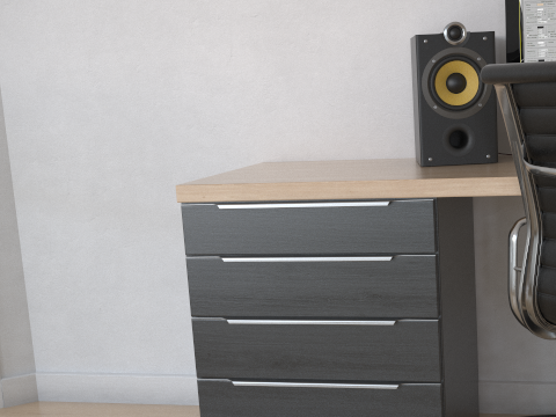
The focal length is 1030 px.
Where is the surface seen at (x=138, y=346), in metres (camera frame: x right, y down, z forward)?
(-0.44, 0.44, 3.28)

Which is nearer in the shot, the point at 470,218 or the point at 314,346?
the point at 314,346

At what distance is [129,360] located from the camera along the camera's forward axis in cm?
330

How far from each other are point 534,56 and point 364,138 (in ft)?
1.88

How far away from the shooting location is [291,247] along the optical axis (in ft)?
7.97

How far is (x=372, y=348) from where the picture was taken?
2.40 metres

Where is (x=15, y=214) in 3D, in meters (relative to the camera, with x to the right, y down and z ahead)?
(-0.82, 0.03, 3.35)

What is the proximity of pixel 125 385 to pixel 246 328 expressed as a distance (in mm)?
939

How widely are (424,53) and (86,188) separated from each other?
1221mm

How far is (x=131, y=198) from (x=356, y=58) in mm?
824

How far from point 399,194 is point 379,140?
63 centimetres

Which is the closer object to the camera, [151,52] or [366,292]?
[366,292]

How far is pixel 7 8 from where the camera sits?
10.7ft

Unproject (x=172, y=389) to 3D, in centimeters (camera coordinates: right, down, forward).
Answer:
(-33, 57, 325)

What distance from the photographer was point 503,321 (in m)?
2.88

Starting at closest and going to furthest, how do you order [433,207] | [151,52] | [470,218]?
[433,207]
[470,218]
[151,52]

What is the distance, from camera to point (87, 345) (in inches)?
132

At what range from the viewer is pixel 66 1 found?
3.19 m

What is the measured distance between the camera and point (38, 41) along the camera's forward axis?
10.6 ft

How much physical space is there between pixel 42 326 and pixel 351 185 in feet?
4.73

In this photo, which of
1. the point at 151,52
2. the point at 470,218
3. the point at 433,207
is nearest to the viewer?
the point at 433,207

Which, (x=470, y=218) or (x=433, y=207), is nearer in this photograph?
(x=433, y=207)

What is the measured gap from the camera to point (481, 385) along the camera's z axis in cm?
292
